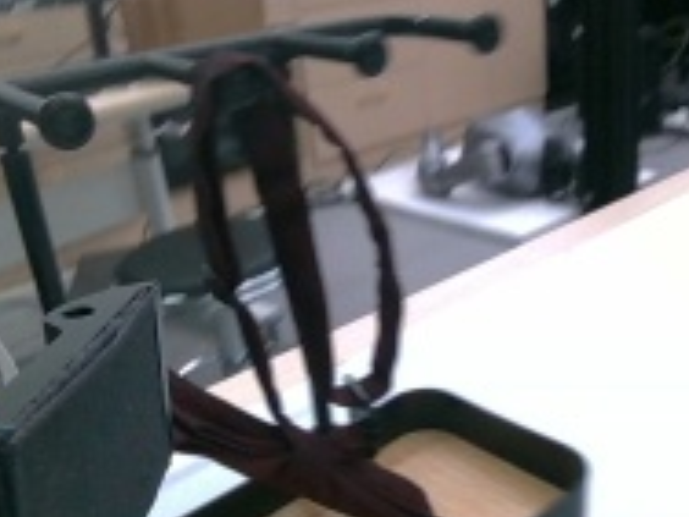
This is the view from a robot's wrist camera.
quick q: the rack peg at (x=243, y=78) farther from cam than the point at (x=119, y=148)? No.
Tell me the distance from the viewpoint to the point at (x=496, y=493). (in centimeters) 31.1 centimeters.
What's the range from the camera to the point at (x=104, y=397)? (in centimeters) 8.1 centimeters.
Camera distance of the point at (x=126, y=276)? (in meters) 1.265 meters.
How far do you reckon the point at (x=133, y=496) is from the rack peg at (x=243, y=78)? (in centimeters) 13.9 centimeters.
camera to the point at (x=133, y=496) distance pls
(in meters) 0.088 meters.
